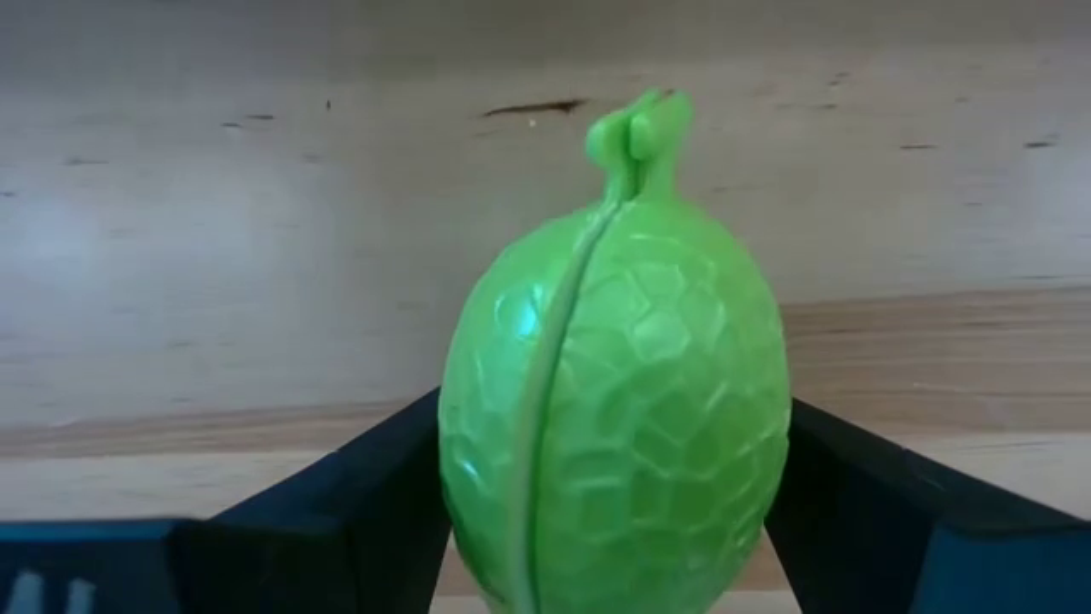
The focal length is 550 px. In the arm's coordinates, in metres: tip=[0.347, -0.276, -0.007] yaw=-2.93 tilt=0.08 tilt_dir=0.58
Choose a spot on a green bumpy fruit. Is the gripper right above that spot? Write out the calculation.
Green bumpy fruit: at (614, 446)
Where the gripper would land: (603, 403)
Gap right in the picture ≈ 0.000 m
Gap up in the picture ≈ 0.018 m (as if seen from straight overhead; perspective puts the point's pixel below the landing spot)
Picture right, in the arm's axes = (cos(yaw), sin(yaw)) = (cos(-2.93), sin(-2.93)) = (-0.978, -0.210)
Picture up, in the arm's axes = (-sin(yaw), cos(yaw)) = (0.210, -0.978)
Move = gap right × picture right + gap up × picture up = 0.000 × (-0.978, -0.210) + 0.018 × (0.210, -0.978) = (0.004, -0.018) m
New position = tip + move = (0.347, -0.276) + (0.004, -0.018) = (0.351, -0.294) m
Distance to move = √(0.004² + (-0.018)²) = 0.018 m
Lined up (within 0.02 m)? 0.018 < 0.02, so yes
